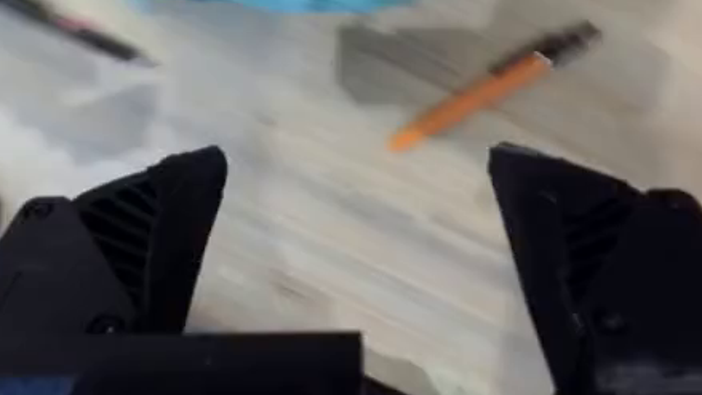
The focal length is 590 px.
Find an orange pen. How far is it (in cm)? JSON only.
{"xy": [549, 53], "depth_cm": 35.0}
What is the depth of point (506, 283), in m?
0.420
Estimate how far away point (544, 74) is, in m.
0.362
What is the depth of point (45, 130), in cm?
44.7
